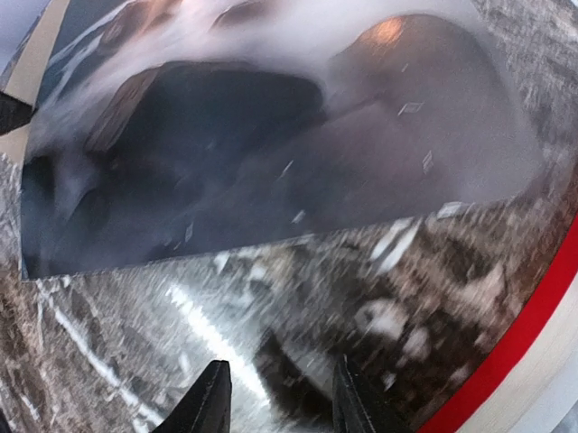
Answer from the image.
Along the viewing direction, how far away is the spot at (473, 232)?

Roughly 8.9 centimetres.

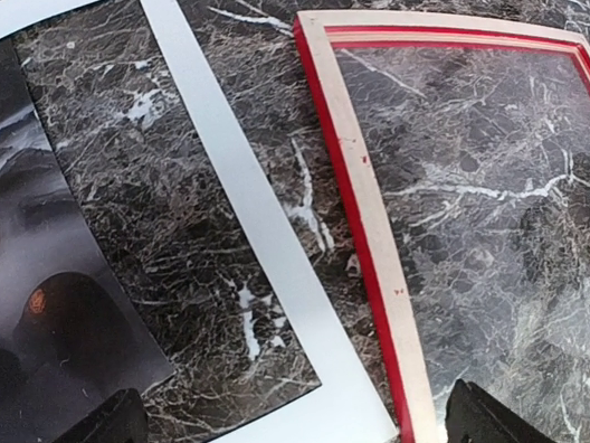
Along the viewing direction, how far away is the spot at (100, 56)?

Roughly 22.1 centimetres.

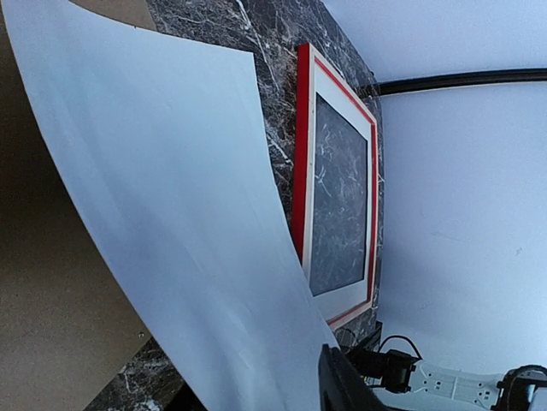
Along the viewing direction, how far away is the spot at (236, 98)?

Roughly 28.6 centimetres.

